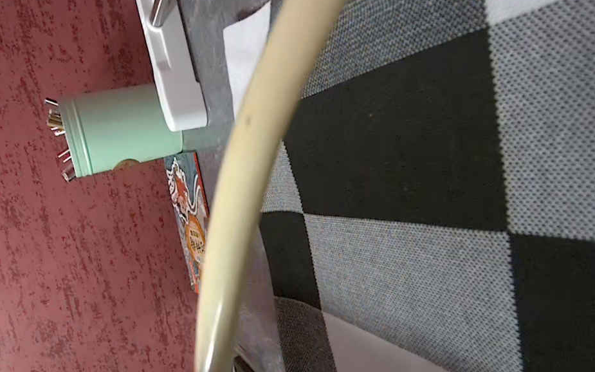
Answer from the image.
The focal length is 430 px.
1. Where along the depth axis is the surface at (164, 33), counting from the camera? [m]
The depth is 0.489 m.
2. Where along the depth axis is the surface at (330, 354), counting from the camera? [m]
The depth is 0.338 m.
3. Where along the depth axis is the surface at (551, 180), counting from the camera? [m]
The depth is 0.160 m.
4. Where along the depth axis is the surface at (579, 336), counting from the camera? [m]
The depth is 0.164 m.
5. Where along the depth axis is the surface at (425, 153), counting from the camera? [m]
The depth is 0.207 m.
